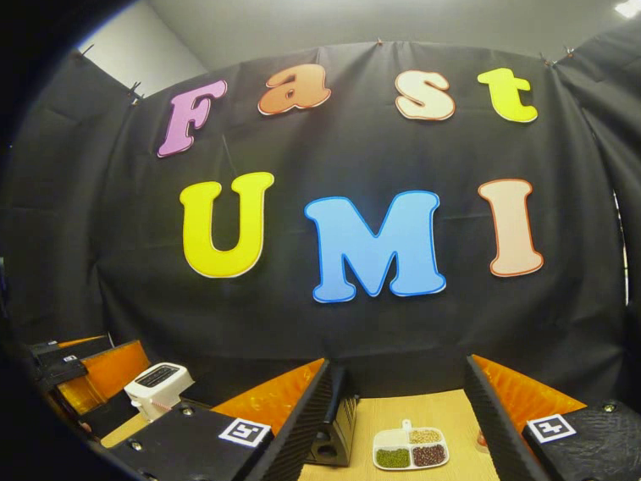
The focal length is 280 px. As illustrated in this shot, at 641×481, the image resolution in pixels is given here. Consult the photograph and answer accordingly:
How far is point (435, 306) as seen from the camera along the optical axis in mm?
651

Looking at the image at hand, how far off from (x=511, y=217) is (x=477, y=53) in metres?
0.863

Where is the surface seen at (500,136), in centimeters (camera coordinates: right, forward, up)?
(54.0, 66.0, 38.8)

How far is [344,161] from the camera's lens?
74.2cm

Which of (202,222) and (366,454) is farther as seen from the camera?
(202,222)

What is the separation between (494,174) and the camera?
651mm

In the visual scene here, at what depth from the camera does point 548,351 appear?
54.6cm

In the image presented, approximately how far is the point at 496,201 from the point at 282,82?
2.855 ft

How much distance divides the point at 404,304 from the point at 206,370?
680 millimetres

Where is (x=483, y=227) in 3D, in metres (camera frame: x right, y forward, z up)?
(0.437, 0.642, 0.045)

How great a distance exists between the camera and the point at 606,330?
46.4 centimetres

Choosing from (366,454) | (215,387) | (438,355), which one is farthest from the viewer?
(438,355)

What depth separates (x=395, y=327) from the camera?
0.668m

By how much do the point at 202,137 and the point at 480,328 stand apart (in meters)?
1.134

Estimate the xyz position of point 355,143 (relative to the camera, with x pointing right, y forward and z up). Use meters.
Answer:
(0.087, 0.744, 0.320)

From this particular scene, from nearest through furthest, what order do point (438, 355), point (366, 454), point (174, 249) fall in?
point (366, 454) → point (438, 355) → point (174, 249)

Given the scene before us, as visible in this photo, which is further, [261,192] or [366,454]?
[261,192]

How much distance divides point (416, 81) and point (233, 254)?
86.8cm

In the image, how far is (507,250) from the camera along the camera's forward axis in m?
0.614

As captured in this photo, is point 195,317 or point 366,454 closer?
point 366,454

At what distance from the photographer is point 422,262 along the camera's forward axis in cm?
66.2

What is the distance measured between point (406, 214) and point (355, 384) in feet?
1.867

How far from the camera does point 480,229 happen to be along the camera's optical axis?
644mm
